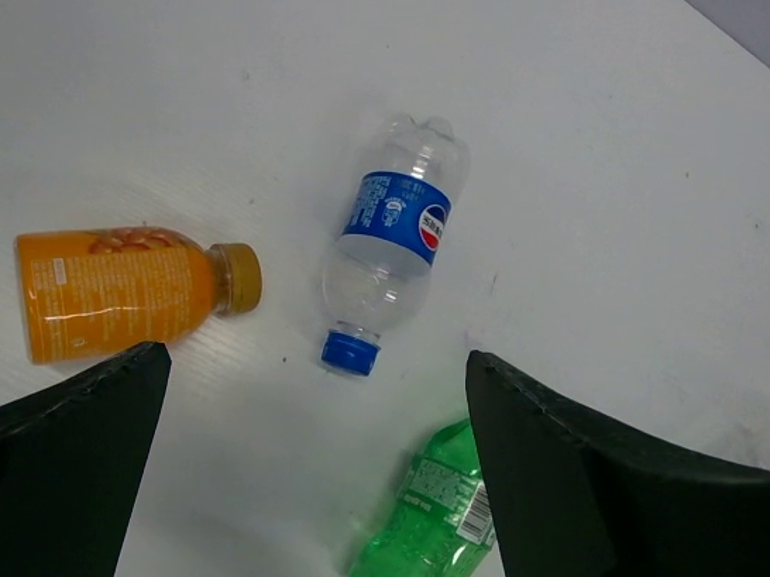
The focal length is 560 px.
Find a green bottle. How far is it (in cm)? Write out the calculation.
Position in the image: (409, 574)
Edge pixels: (395, 505), (485, 554)
Size in the image = √((485 − 395)² + (554 − 505)²) = 102 px
Real size ≈ 5.5 cm
Distance from the camera = focal length × real size / size in the image = 560 × 5.5 / 102 = 30.2 cm
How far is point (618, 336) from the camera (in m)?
0.41
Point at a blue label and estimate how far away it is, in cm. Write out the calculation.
Position in the image: (402, 210)
Edge pixels: (357, 197), (443, 228)
Size in the image = √((443 − 357)² + (228 − 197)²) = 91 px
Real size ≈ 5.3 cm
Distance from the camera = focal length × real size / size in the image = 560 × 5.3 / 91 = 32.6 cm
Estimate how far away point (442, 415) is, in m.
0.36
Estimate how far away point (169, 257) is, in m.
0.27
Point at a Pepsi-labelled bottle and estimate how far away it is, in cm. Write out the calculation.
Position in the image: (384, 253)
Edge pixels: (345, 228), (433, 259)
Size in the image = √((433 − 345)² + (259 − 228)²) = 93 px
Real size ≈ 5.3 cm
Distance from the camera = focal length × real size / size in the image = 560 × 5.3 / 93 = 31.9 cm
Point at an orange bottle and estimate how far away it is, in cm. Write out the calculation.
Position in the image: (107, 291)
Edge pixels: (24, 299), (260, 272)
Size in the image = √((260 − 24)² + (299 − 272)²) = 238 px
Real size ≈ 11.4 cm
Distance from the camera = focal length × real size / size in the image = 560 × 11.4 / 238 = 26.8 cm
